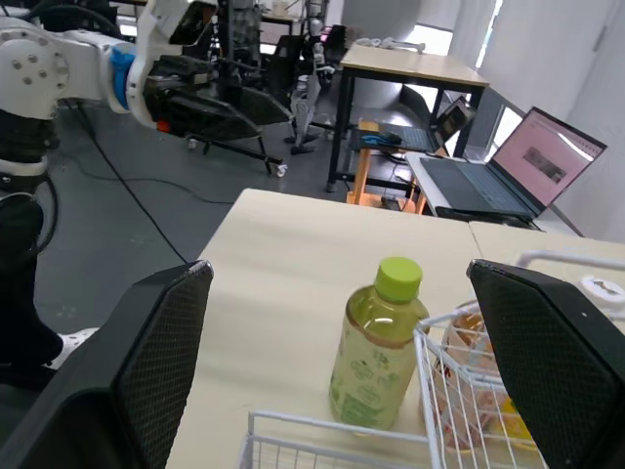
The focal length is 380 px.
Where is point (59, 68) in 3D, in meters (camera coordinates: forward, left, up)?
(0.303, 0.205, 0.134)

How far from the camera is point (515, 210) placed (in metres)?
0.955

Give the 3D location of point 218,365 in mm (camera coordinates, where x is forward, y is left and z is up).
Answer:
(361, 91, -123)

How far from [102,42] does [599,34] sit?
131.9cm

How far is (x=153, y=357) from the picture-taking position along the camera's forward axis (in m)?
0.066

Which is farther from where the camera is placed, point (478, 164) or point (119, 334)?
point (478, 164)

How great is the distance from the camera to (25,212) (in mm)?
353

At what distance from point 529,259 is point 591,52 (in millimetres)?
1305

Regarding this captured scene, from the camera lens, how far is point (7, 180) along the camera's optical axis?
0.330m

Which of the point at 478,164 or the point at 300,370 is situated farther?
the point at 478,164

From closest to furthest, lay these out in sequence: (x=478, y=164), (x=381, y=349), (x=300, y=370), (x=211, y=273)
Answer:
(x=211, y=273), (x=381, y=349), (x=300, y=370), (x=478, y=164)

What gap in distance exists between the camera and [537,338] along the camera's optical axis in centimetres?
7.4

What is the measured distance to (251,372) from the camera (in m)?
0.360

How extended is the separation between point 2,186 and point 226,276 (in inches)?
9.28

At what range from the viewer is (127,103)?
0.303 m

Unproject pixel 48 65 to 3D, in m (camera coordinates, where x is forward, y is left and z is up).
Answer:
(0.298, 0.210, 0.135)

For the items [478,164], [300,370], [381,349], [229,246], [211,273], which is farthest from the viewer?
[478,164]

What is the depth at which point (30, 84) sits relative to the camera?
297 millimetres

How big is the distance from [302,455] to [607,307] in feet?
0.823

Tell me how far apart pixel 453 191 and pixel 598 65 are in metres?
0.544

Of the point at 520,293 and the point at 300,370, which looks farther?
the point at 300,370

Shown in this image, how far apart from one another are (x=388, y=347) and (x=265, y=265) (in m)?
0.265

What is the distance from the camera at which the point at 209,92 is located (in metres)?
0.303
